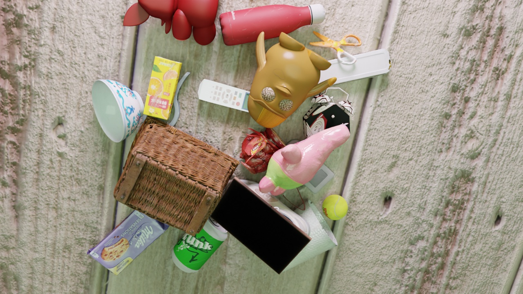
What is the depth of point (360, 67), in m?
0.897
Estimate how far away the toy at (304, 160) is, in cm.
85.1
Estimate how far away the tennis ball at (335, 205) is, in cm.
97.1
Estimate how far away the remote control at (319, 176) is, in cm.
96.4
